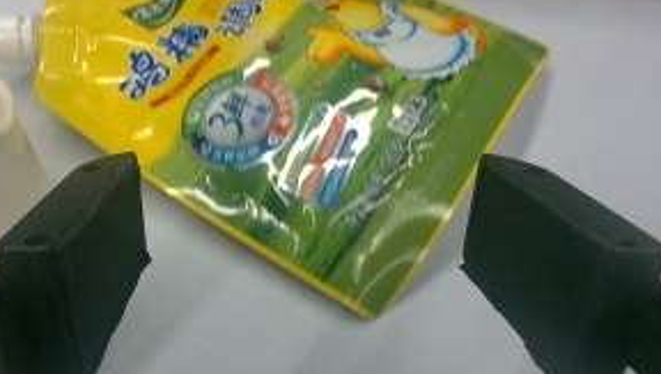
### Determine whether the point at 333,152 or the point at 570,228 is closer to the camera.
The point at 570,228.

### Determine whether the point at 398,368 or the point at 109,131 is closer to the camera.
The point at 398,368.

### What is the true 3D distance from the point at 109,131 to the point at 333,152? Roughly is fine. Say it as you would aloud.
Eight centimetres.

